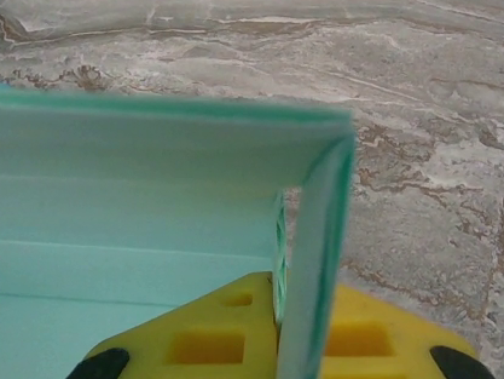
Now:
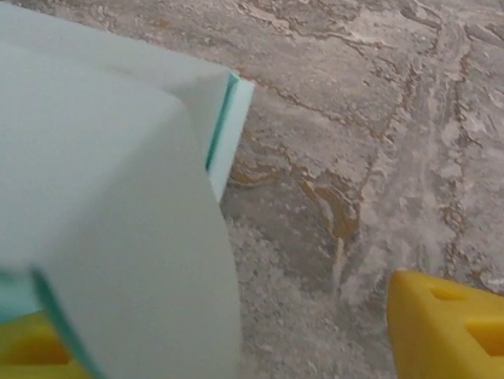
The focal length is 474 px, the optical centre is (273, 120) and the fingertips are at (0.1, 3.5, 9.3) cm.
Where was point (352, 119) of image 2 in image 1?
[444, 297]
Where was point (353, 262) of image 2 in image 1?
out of view
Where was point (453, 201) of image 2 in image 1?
out of view
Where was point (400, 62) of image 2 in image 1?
[488, 208]
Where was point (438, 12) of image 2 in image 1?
out of view
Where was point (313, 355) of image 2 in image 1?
out of view
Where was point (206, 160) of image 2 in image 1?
out of view
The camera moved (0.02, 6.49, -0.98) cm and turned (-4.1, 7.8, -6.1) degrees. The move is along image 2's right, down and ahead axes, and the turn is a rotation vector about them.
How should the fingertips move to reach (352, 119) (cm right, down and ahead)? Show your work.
Same point in image 1: (444, 297)
Lens distortion: small
With the camera's turn undone = (444, 297) rotated by (4.1, -7.8, 6.1) degrees = (354, 267)
Disparity in y = 267 - 119 = 148 px
Pixels from centre = 267 - 120 = 147 px
Depth = (focal length × move down - pixels from centre × move ahead) / disparity = (474 × 6.49 - 147 × (-0.98)) / 148 = (3076.26 - (-144.06)) / 148 = 3220.32 / 148 = 21.8 cm
Right of the camera = (x - centre x) × depth / focal length = (352 - 273) × 21.8 / 474 = 3.6 cm
Down from the camera = (y - centre y) × depth / focal length = (119 - 120) × 21.8 / 474 = 0.0 cm
Offset = (right, down, depth) - fingertips = (3.6, 0.0, 21.8) - (0.1, 3.5, 9.3) = (3.5, -3.5, 12.5) cm
Between the fingers? no
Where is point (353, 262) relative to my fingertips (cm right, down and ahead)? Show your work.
Same point in image 1: out of view, so can't triangulate
Depth by eye ≈ 17.3 cm
Right of the camera = (x - centre x) × depth / focal length = (353 - 273) × 17.3 / 474 = 2.9 cm
Down from the camera = (y - centre y) × depth / focal length = (262 - 120) × 17.3 / 474 = 5.2 cm
Offset = (right, down, depth) - fingertips = (2.9, 5.2, 17.3) - (0.1, 3.5, 9.3) = (2.8, 1.7, 8.0) cm
Between the fingers? no
